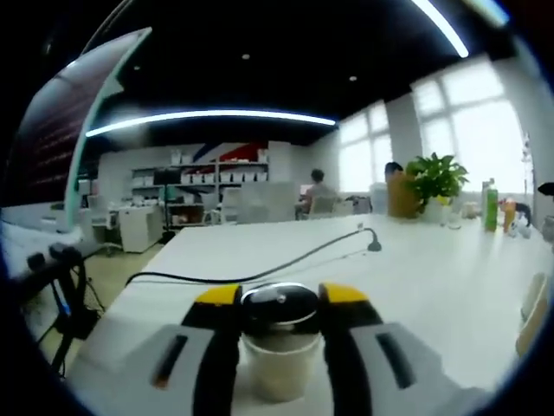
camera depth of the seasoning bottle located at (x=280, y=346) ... 0.08 metres
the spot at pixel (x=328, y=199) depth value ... 2.58 metres
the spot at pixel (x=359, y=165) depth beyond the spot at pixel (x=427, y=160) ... 2.86 metres
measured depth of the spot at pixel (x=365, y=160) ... 3.39 metres
